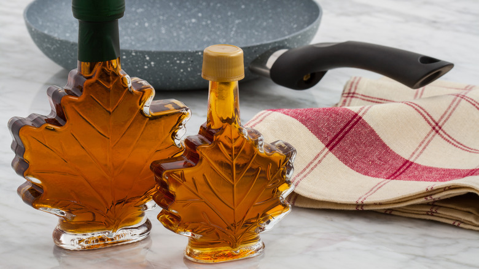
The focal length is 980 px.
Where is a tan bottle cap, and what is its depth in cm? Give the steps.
Position in the image: (223, 63)
Edges: (202, 62), (244, 64)
Size in the image = √((244 - 202)² + (64 - 62)²) = 42 px
Real size ≈ 2.3 cm
Depth = focal length · real size / size in the image = 980 · 2.3 / 42 = 53.7 cm
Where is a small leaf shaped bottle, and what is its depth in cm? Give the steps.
Position in the image: (225, 174)
Edges: (219, 260), (228, 45)
Size in the image = √((228 - 219)² + (260 - 45)²) = 215 px
Real size ≈ 13.0 cm
Depth = focal length · real size / size in the image = 980 · 13.0 / 215 = 59.3 cm
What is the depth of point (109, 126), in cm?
58.6
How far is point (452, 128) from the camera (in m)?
0.745
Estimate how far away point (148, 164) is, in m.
0.608
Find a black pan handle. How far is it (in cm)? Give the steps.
Position in the image: (358, 58)
Edges: (273, 65), (452, 65)
Size in the image = 452 - 273 = 179 px
Real size ≈ 14.3 cm
Depth = focal length · real size / size in the image = 980 · 14.3 / 179 = 78.3 cm
